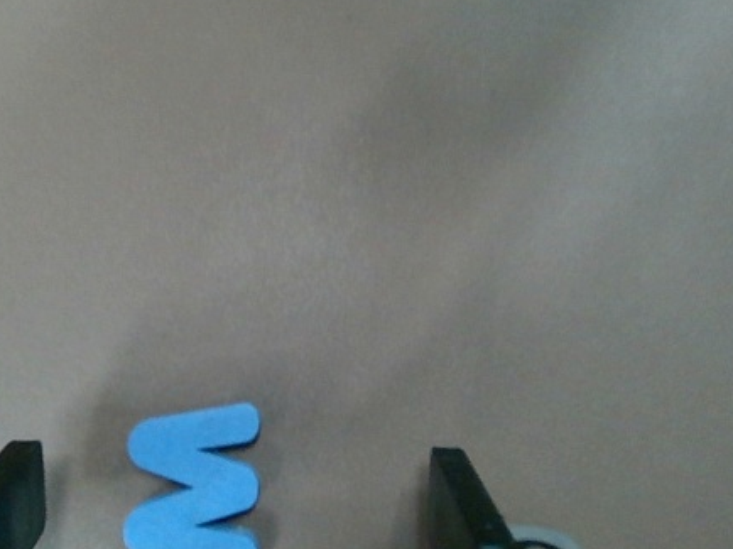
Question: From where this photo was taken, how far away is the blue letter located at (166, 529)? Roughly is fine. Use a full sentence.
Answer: The scene depth at the blue letter located at (166, 529) is 15 cm.

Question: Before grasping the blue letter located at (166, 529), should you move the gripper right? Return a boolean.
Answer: False

